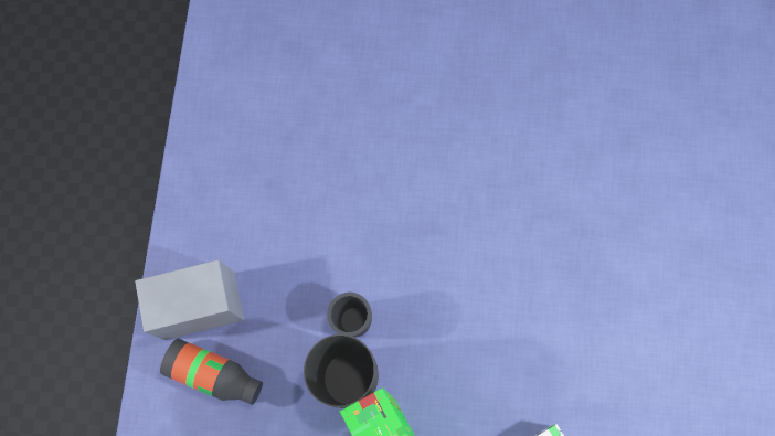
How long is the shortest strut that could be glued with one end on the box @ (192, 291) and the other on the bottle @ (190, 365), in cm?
0.6
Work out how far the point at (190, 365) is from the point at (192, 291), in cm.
9.2
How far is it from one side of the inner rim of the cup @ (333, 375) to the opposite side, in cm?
7.8
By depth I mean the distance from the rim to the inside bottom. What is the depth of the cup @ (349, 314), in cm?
5.9
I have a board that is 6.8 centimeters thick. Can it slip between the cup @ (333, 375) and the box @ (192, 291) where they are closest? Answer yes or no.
Yes
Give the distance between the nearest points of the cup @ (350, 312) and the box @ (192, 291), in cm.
11.4
